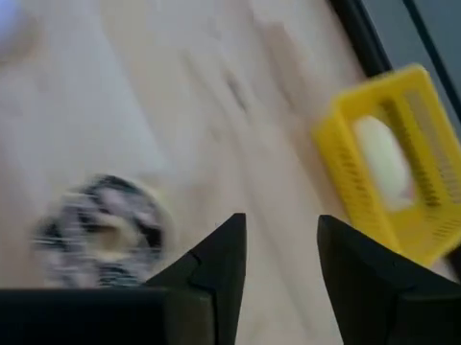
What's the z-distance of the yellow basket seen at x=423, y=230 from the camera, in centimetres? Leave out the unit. 30.1
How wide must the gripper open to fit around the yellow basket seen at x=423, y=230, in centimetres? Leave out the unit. 11.4
